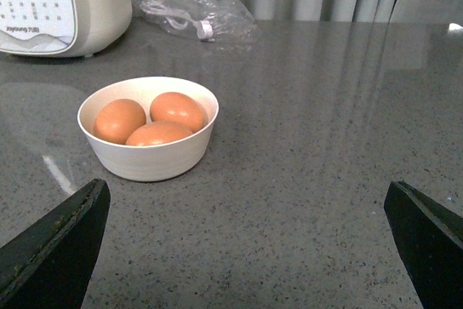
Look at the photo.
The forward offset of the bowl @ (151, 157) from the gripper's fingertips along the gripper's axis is 124 millimeters.
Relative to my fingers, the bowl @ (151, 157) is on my left.
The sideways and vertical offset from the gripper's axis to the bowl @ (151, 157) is 55 millimeters left and 83 millimeters down.
